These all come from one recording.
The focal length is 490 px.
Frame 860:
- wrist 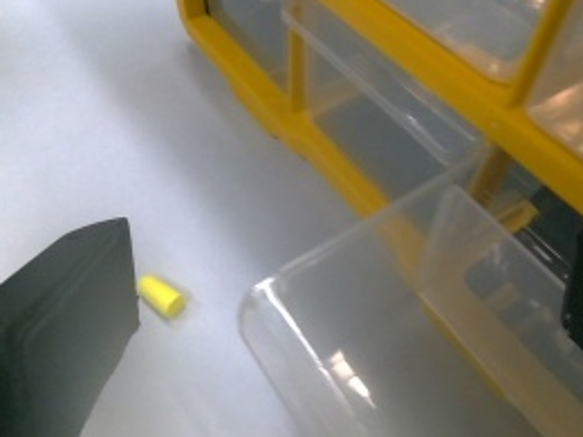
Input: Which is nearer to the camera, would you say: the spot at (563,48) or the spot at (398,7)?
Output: The spot at (563,48), by the look of it.
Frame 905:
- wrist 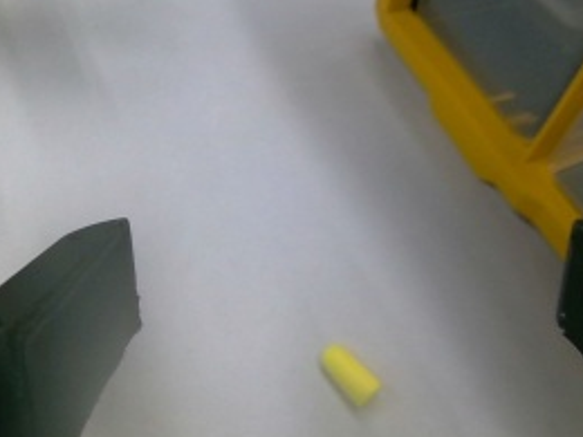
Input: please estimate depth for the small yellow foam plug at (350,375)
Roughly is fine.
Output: It's 182 millimetres away.
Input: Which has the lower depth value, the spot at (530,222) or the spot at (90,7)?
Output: Closer: the spot at (530,222)
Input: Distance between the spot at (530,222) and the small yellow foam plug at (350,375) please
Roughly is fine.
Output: I'd say 116 millimetres.
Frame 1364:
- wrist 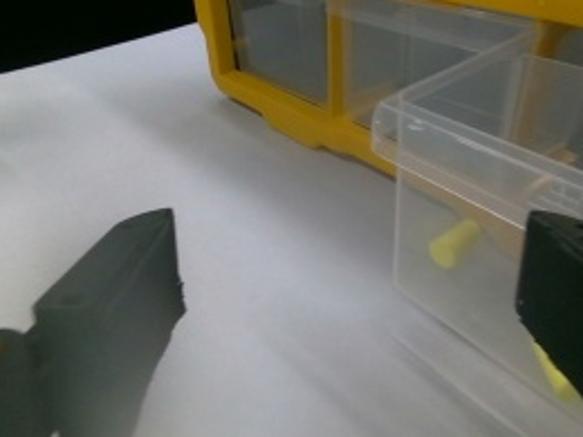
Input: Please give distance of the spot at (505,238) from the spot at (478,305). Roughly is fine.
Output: About 37 millimetres apart.
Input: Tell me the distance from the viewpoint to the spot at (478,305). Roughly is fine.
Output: Around 166 millimetres.
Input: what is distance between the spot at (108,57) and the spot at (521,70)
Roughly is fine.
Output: I'd say 439 millimetres.
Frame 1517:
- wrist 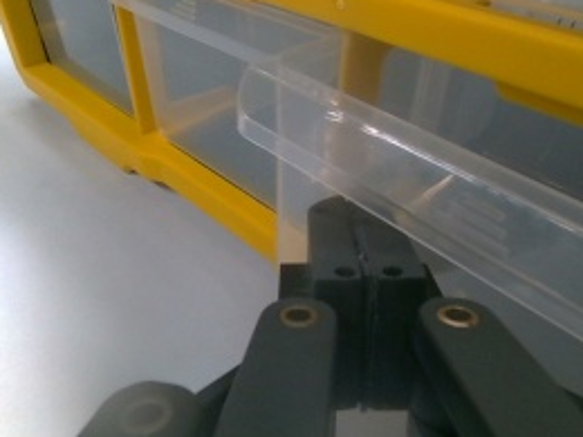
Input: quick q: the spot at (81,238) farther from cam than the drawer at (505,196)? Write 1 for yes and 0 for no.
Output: 1
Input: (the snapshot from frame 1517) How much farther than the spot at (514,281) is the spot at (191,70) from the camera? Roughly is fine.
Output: by 121 millimetres
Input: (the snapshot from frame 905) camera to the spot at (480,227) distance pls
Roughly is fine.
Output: 226 millimetres.
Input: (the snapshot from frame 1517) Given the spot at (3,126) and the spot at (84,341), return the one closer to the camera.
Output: Should be the spot at (84,341).
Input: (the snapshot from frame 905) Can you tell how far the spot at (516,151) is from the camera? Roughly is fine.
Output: Close to 219 millimetres.
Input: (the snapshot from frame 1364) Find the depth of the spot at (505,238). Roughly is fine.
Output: I'd say 138 millimetres.
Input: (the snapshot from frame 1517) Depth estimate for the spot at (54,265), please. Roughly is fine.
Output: Around 205 millimetres.
